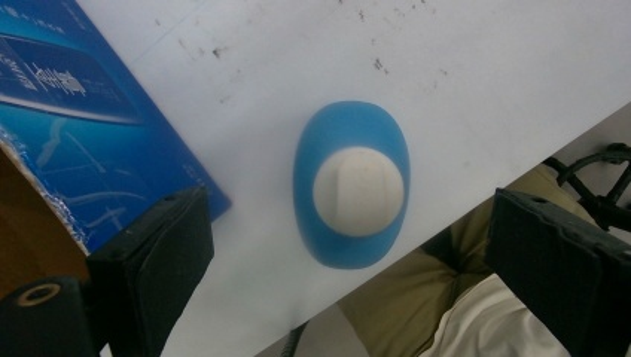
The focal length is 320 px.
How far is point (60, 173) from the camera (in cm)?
15.1
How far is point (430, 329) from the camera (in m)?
0.43
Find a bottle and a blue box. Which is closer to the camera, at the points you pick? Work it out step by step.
Bottle: at (351, 183), depth ≈ 10.9 cm
Blue box: at (82, 112), depth ≈ 19.3 cm
Comparison: 10.9 < 19.3
Closer: bottle
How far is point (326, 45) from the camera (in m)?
0.29
